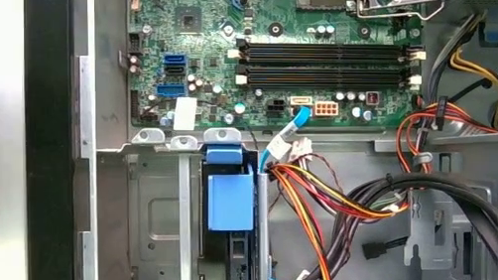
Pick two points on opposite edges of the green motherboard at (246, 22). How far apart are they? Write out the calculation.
Real span ≈ 24.2 cm
Opposite edges: (129, 22), (421, 22)
Span in the image = 421 - 129 = 292 px
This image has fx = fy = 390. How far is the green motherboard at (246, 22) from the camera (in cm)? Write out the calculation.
Depth = focal length * real span / span in the image = 390 * 24.2 / 292 = 32.3 cm
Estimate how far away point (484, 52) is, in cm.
34.4
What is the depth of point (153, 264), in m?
0.33
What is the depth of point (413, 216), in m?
0.29
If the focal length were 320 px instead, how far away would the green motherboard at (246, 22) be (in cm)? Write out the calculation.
Depth = focal length * real span / span in the image = 320 * 24.2 / 292 = 26.5 cm
